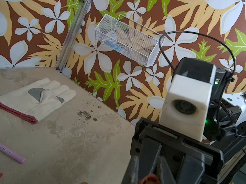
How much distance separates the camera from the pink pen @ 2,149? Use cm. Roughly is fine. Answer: The pink pen @ 2,149 sits about 36 cm away.
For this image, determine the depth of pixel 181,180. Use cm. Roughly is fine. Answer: Looks like 12 cm.
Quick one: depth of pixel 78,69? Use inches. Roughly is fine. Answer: The camera is 34 in from pixel 78,69.
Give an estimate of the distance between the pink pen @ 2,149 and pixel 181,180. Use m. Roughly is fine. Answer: Somewhere around 0.39 m.
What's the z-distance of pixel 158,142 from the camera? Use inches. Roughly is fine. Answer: 6 in or so.
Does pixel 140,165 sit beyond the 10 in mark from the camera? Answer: No
